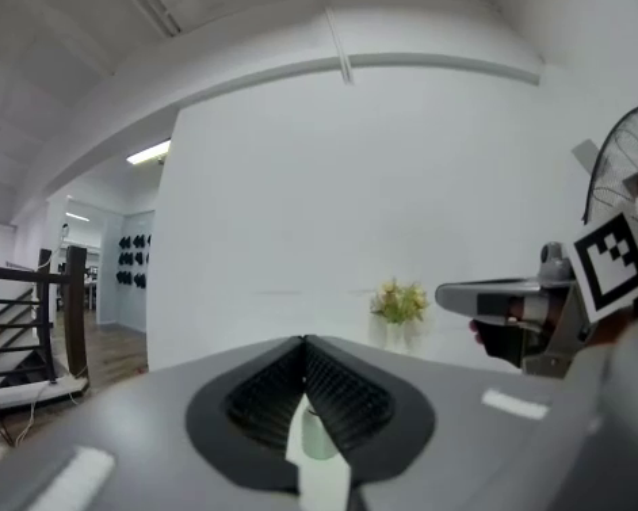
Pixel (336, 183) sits 74.6 cm from the camera.
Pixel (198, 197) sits 82.7 cm from the camera.
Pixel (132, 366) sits 171.3 cm from the camera.
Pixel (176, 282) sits 79.6 cm from the camera.
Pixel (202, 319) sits 76.1 cm from the camera.
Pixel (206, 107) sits 90.1 cm from the camera.
